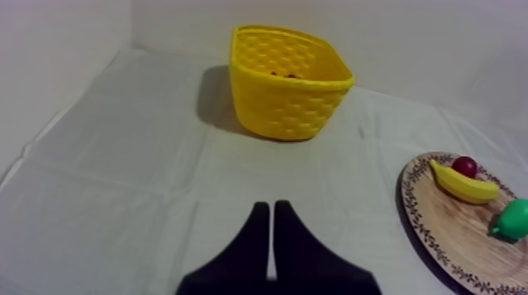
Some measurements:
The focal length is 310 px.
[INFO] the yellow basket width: 16.8 centimetres
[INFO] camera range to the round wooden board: 33.1 centimetres
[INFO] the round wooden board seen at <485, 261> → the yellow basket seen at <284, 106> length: 37.7 centimetres
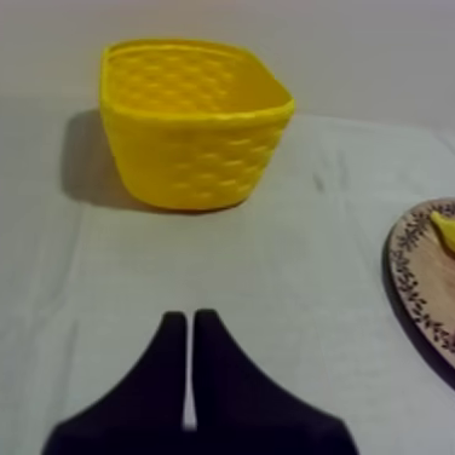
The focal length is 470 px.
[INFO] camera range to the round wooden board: 40.2 centimetres
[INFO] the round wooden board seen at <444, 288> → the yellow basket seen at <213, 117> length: 27.7 centimetres
